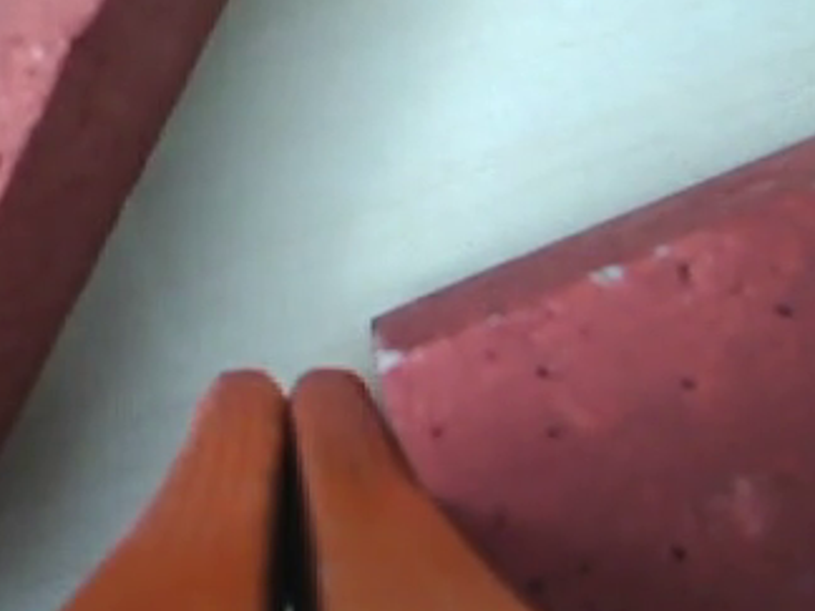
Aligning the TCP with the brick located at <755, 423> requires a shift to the right.
